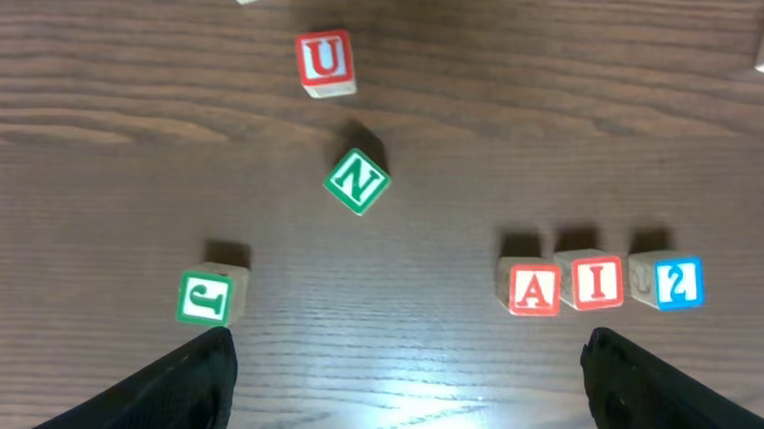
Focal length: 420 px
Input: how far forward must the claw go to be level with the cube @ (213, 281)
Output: Around 12.5 centimeters.
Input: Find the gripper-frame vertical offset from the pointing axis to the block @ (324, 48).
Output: Up 4.8 centimeters.
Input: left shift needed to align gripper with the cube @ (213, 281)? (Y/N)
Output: Y.
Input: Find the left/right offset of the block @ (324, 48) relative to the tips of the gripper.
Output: Left 4.7 centimeters.
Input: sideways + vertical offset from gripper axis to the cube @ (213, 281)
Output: Left 11.1 centimeters, down 7.4 centimeters.
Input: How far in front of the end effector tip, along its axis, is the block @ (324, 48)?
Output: Around 18.2 centimeters.
